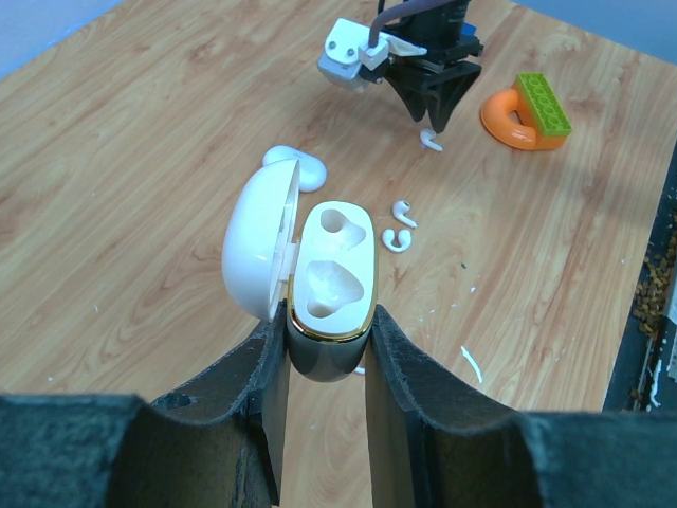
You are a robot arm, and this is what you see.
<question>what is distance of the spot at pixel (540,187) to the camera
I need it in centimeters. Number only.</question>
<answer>50</answer>
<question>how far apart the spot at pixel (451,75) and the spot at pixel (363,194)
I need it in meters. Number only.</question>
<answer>0.14</answer>
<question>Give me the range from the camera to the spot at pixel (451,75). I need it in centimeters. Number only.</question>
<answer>41</answer>
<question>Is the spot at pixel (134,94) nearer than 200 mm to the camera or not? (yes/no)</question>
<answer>no</answer>
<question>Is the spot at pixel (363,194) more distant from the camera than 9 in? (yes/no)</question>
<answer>yes</answer>
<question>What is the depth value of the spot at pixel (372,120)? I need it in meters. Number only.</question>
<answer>0.53</answer>
